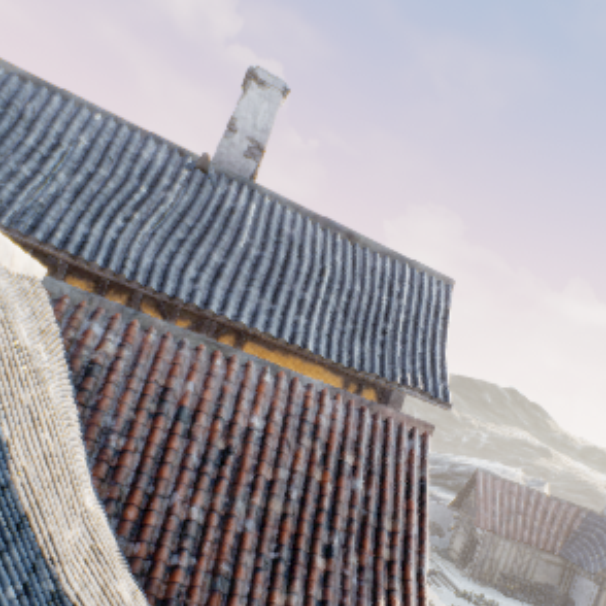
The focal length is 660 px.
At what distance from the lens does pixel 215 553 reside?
720 cm

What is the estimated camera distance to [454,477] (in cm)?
5470

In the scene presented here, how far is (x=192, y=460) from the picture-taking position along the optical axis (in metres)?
7.84

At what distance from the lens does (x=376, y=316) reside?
46.0ft

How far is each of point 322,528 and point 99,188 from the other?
800 centimetres

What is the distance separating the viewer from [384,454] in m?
9.04

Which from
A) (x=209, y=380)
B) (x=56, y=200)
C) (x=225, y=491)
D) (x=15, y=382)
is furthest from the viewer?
(x=56, y=200)

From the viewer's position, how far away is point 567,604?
3133cm

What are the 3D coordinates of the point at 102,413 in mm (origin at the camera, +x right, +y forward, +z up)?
(-2217, 7831, -1313)

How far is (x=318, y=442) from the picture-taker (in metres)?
8.67

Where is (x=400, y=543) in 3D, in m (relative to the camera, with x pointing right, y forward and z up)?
(1.28, 8.18, -3.16)

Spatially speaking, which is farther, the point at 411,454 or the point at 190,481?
the point at 411,454

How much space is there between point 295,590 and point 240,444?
1.96 metres

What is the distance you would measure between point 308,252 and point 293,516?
24.2 feet

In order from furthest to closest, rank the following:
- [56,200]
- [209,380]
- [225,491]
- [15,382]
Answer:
[56,200], [209,380], [225,491], [15,382]

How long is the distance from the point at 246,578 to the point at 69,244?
672 cm

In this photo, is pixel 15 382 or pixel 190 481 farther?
pixel 190 481

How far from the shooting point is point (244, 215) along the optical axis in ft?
46.7

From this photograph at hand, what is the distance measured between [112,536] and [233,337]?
6.24 metres

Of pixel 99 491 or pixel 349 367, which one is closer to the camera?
pixel 99 491

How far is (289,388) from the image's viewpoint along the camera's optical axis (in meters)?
9.14

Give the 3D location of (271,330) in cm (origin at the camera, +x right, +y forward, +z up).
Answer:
(-50, 1218, -58)

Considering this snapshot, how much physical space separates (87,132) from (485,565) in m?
30.8
